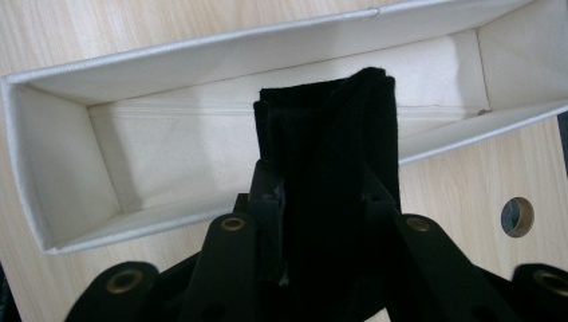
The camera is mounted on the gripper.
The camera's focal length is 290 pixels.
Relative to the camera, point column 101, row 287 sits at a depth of 0.06 m.
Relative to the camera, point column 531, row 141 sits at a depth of 0.35 m.
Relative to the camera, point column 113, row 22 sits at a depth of 0.25 m.
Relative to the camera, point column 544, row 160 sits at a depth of 0.35 m.
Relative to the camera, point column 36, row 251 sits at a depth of 0.24 m.
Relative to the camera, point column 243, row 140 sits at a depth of 0.27 m.
